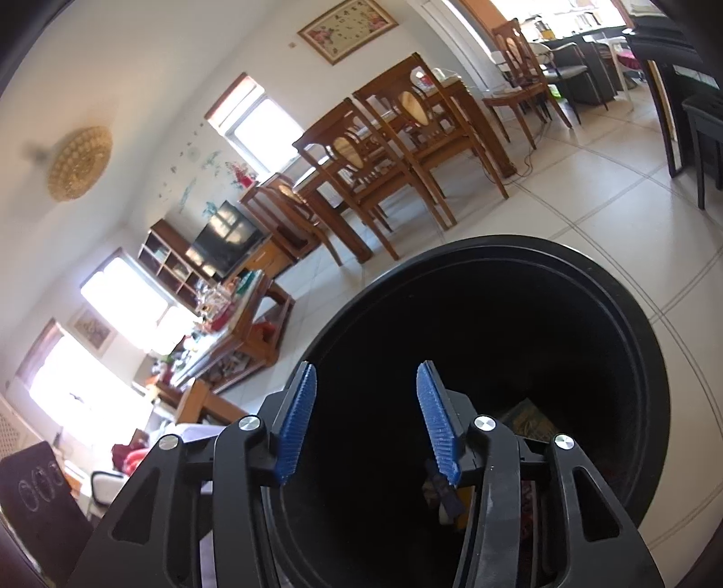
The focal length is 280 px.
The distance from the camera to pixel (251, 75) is 2.33 m.
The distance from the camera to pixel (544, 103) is 1.60 m.
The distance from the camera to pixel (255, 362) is 2.02 m.
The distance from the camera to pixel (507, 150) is 1.78 m.
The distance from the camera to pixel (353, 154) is 1.40 m.
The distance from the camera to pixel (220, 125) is 2.73 m.
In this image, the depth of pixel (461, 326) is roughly 0.24 m.
